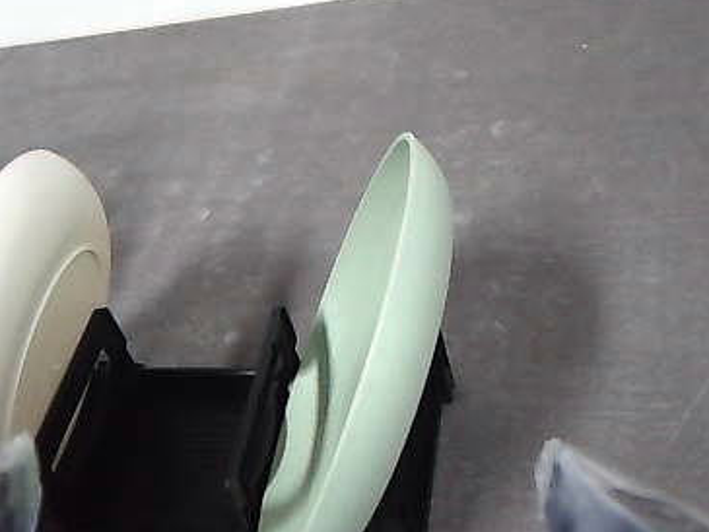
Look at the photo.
- Order the spot at pixel x=480, y=37 and the rack at x=162, y=478 by distance to the camera: which is closest? Return JSON.
- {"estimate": "rack at x=162, y=478"}
- I'd like to know how much farther the spot at pixel x=540, y=233 is than the spot at pixel x=403, y=228 from where the camera is. (in centimetres) Return JSON.
- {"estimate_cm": 23.6}
- am i right that the spot at pixel x=257, y=90 is further from camera than the spot at pixel x=665, y=144
Return JSON.
- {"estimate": true}
- Which one's nearer, the spot at pixel x=247, y=369 or the spot at pixel x=337, y=123? Return JSON.
- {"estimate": "spot at pixel x=247, y=369"}
